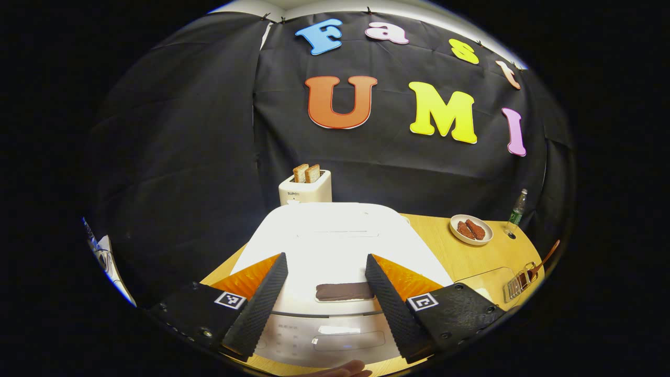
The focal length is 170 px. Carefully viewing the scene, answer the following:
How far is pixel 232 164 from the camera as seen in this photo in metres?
0.626

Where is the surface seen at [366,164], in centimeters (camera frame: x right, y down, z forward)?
(13.3, -12.6, 69.2)

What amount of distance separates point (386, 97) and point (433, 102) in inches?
8.64

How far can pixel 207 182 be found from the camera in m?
0.544

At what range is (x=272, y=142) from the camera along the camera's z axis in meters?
0.718

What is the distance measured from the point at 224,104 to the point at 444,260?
1.012 m

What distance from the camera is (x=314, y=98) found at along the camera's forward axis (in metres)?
0.619

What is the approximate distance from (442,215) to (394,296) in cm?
78.4

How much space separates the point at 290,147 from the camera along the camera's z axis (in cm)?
70.6

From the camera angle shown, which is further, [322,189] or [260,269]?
[322,189]

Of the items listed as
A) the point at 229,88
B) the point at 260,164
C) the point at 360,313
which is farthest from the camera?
the point at 260,164

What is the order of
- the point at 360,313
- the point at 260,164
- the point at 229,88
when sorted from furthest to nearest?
the point at 260,164
the point at 229,88
the point at 360,313

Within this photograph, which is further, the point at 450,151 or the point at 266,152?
the point at 266,152

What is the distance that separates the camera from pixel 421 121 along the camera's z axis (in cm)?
58.7

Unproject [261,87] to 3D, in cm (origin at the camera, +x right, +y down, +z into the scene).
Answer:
(-35.6, -56.7, 59.5)

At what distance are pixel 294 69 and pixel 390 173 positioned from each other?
71.7 cm

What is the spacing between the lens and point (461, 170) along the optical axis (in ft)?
1.959

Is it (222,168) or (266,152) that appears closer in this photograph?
(222,168)

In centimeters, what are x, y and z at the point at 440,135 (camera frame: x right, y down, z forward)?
(46.1, -27.5, 58.4)

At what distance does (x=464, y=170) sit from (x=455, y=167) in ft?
0.166

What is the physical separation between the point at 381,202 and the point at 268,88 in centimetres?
81.4

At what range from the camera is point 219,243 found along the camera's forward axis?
62.5 cm

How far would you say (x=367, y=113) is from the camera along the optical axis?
2.027 feet
